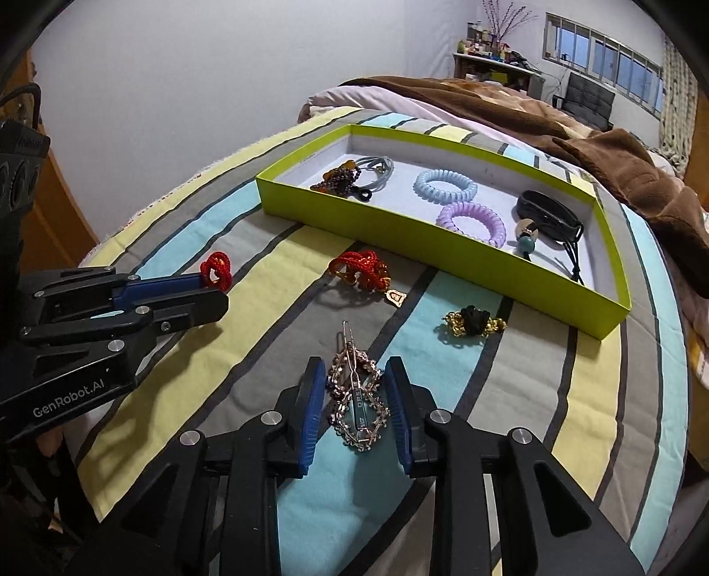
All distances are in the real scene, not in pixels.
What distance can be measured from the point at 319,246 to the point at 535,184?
0.21 metres

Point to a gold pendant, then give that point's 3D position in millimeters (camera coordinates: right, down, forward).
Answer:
(361, 273), at (5, -13, 145)

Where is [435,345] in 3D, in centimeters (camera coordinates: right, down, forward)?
(4.2, 2.4, 13.1)

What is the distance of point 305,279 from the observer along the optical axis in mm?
163

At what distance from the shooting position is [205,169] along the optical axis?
11.29 inches

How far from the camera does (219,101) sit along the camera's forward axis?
871mm

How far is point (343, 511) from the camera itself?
84 mm

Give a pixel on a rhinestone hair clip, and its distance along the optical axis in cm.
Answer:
(357,399), 11.7 cm

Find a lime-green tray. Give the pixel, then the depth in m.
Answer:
(443,262), 0.155 m

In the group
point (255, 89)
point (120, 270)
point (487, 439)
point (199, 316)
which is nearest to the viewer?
point (487, 439)

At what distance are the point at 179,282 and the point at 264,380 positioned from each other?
7.1 cm

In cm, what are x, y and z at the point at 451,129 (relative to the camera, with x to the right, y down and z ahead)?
(14.3, -24.4, 32.2)

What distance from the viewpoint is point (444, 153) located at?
236 mm

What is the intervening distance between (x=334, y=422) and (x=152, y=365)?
114 millimetres

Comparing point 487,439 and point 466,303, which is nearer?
point 487,439

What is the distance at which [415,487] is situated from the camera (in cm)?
9.0

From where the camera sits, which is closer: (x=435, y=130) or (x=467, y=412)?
(x=467, y=412)

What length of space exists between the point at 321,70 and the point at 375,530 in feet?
5.40

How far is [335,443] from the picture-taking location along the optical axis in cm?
10.4

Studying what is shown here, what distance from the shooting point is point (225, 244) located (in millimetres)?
189
